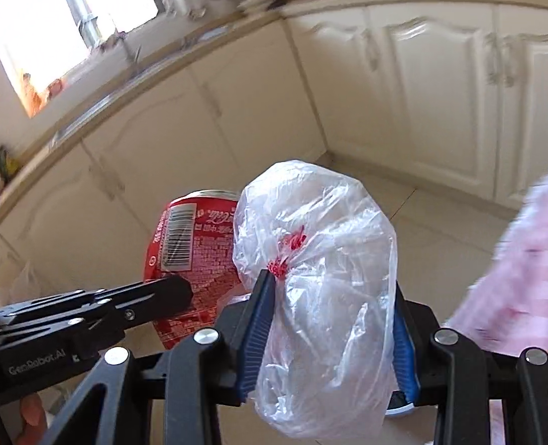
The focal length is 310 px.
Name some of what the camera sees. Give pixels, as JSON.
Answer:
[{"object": "crumpled clear plastic bag", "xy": [325, 294]}]

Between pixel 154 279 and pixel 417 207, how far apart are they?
1114 mm

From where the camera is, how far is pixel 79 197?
33.64 inches

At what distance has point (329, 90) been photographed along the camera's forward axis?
1.131m

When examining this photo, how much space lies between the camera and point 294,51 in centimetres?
110.2

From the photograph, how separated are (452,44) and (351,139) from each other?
660 millimetres

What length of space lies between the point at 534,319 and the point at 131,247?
44.16 inches

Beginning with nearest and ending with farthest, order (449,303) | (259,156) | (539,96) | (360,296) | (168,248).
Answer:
(360,296)
(168,248)
(539,96)
(449,303)
(259,156)

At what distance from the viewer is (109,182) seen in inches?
35.43

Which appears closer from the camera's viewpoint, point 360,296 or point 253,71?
point 360,296

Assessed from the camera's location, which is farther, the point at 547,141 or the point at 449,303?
the point at 449,303

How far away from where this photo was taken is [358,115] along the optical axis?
1108 millimetres

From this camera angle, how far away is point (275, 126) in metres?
1.209

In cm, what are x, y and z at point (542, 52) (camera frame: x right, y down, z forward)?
(58.6, -38.0, 41.7)

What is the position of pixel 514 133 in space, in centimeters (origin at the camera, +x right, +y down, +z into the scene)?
(64.4, -23.8, 63.0)

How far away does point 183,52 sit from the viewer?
92.7 cm

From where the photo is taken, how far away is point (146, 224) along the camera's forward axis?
40.91 inches

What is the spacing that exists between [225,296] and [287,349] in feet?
0.226
